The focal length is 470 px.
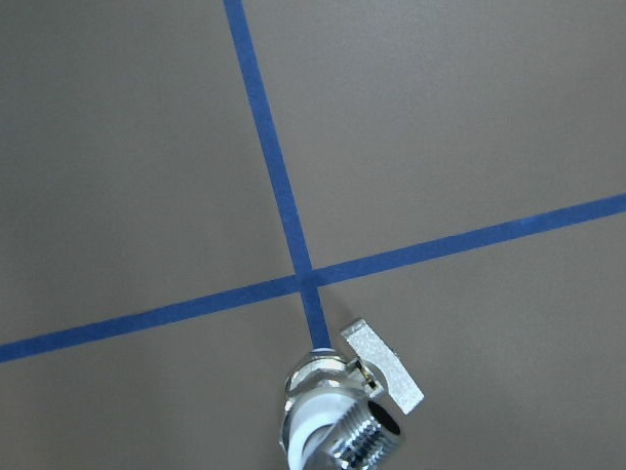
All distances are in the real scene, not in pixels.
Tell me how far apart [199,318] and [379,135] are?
5.66 inches

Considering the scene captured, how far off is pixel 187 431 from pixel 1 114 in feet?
0.687

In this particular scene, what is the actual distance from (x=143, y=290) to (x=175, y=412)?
2.80 inches

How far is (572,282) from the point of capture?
0.263 meters

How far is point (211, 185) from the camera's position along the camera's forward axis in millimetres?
266

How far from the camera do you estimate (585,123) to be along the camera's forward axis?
26.2 cm

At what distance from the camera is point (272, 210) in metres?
0.266

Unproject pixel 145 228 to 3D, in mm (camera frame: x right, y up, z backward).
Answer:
(-95, 4, -267)

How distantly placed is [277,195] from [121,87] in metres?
0.107

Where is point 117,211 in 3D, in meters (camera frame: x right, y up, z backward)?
(-0.111, 0.013, -0.267)

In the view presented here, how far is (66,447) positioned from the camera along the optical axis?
26.9cm

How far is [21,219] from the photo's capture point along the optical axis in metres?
0.268

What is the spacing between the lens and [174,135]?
266mm

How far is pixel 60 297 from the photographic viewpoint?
268 millimetres

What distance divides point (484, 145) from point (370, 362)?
13.7cm

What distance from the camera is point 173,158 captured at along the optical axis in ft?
0.873

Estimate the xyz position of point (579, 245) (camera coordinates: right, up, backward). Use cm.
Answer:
(14.7, -0.6, -26.3)

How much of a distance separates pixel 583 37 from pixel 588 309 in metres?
0.150
